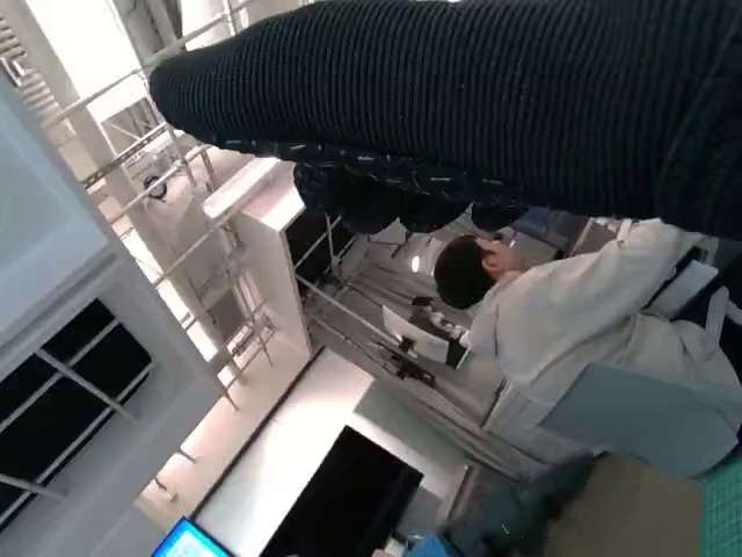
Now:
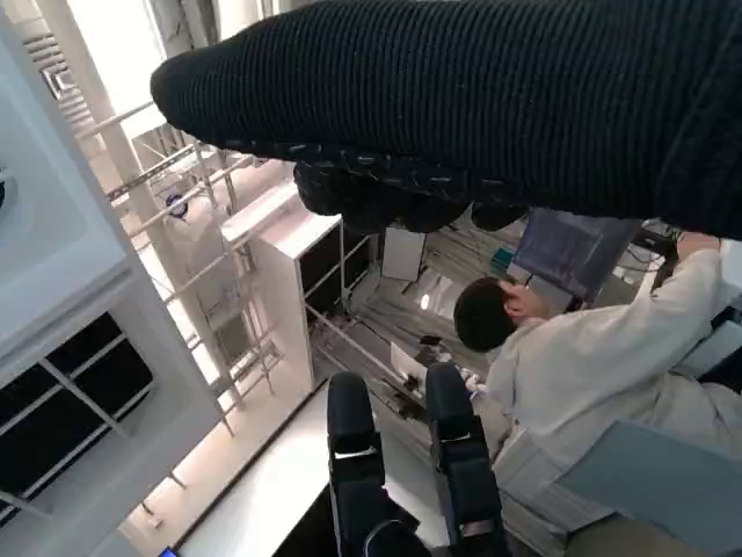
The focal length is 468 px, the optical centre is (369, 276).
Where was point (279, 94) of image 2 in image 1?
on the gripper
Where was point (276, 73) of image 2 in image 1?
on the gripper
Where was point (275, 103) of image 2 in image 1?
on the gripper
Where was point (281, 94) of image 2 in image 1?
on the gripper
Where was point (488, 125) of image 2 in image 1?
on the gripper
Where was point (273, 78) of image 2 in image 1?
on the gripper
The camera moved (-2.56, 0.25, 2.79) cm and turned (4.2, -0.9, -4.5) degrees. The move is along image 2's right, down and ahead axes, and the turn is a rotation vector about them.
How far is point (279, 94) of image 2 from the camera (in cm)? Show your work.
Same point in image 1: it moves with the camera, so can't triangulate
Depth by eye: about 7.2 cm
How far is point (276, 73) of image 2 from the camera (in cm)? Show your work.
Same point in image 1: it moves with the camera, so can't triangulate
Depth by eye: about 7.1 cm
